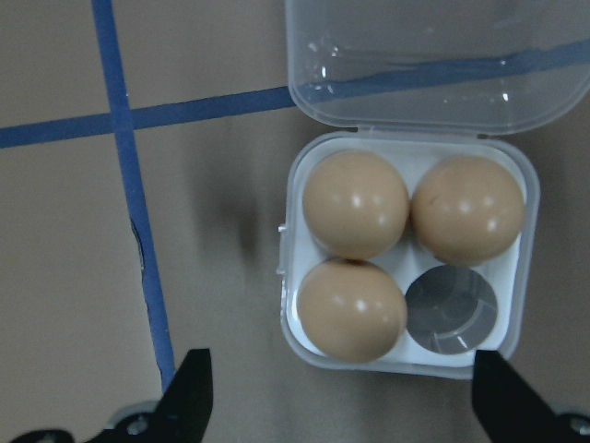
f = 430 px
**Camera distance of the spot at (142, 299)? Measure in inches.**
Around 8.9 in.

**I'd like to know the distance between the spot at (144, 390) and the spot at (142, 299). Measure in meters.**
Around 0.052 m.

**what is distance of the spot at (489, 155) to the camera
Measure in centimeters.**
Around 16.8 cm.

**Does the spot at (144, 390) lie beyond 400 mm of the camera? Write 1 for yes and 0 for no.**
0

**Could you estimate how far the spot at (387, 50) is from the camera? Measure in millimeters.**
Around 200 mm.

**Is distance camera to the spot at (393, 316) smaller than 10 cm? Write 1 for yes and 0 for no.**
0

